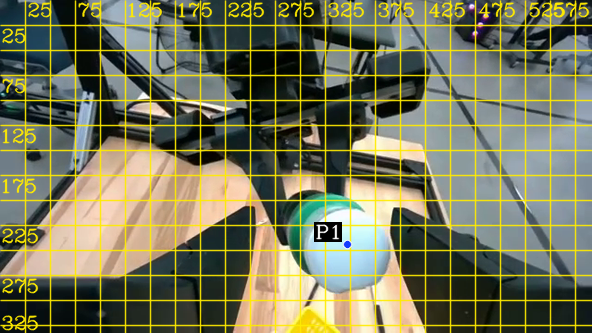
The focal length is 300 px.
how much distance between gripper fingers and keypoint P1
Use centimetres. 1.6 centimeters.
